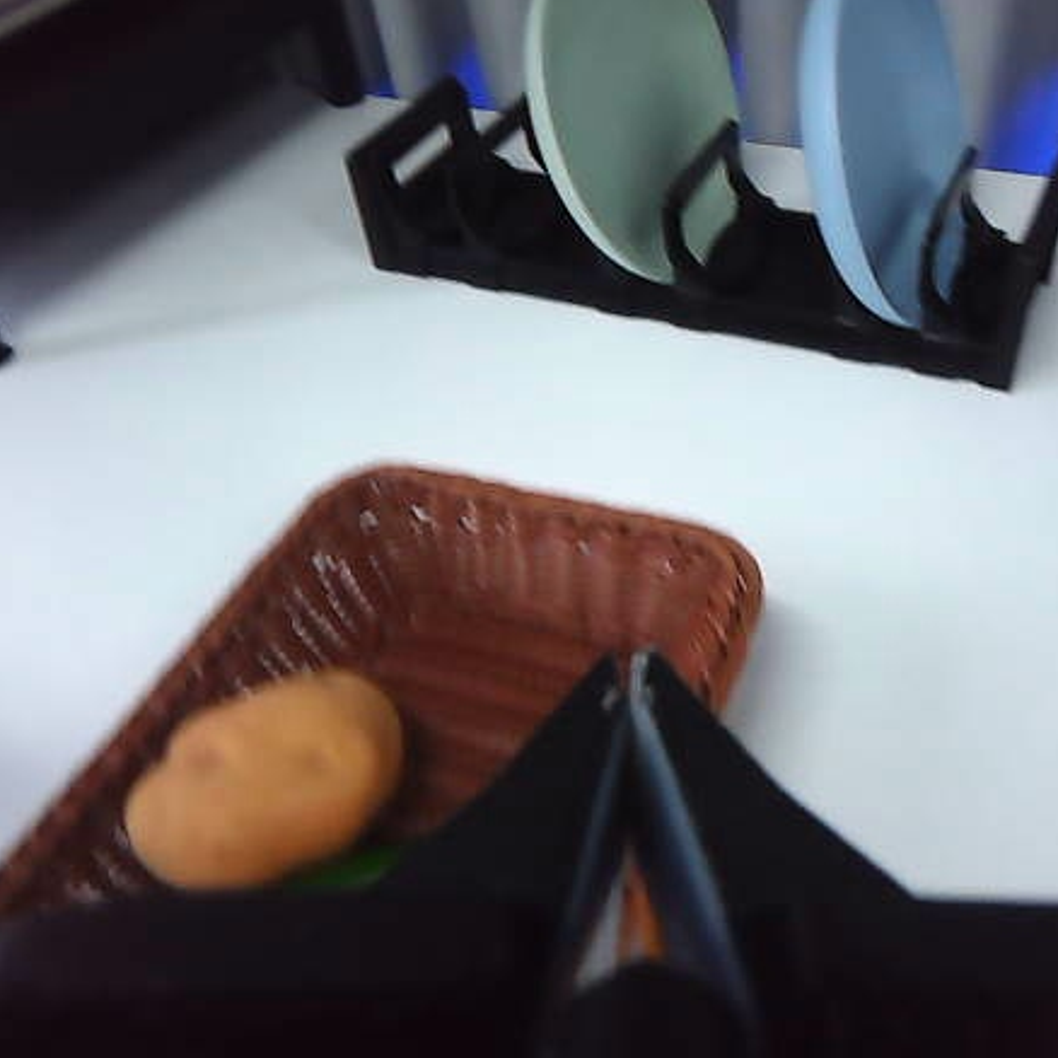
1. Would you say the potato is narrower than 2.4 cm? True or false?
False.
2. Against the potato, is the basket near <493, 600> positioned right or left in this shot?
right
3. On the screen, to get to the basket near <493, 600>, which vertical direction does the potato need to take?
up
